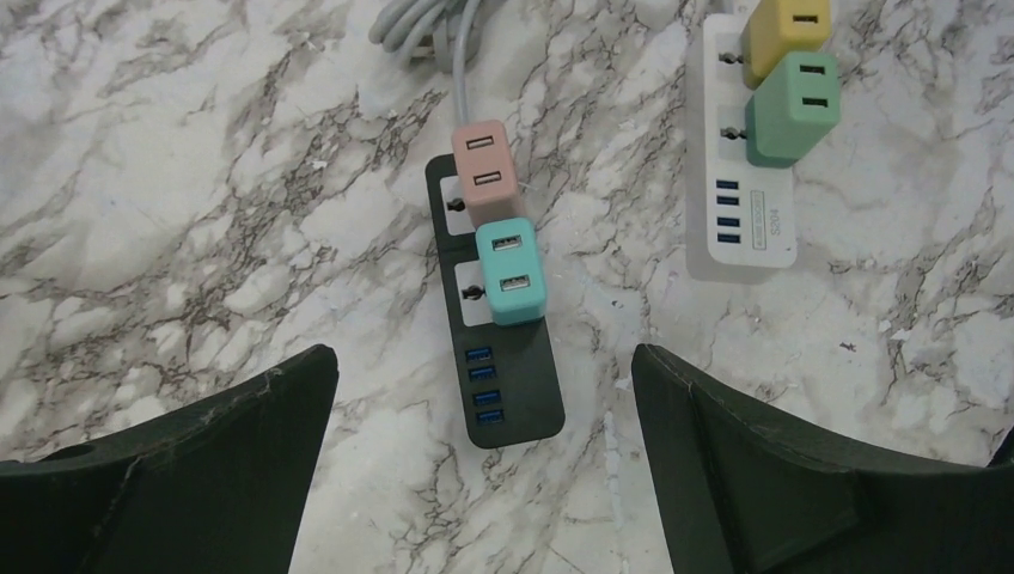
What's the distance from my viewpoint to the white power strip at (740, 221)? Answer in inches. approx. 10.9 in
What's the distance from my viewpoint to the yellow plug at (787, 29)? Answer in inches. approx. 10.0 in
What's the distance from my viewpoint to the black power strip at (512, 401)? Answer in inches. approx. 10.0 in
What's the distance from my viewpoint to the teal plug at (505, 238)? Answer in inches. approx. 8.8 in
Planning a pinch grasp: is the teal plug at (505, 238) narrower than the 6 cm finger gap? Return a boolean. true
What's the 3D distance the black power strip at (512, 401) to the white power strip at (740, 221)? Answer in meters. approx. 0.155 m
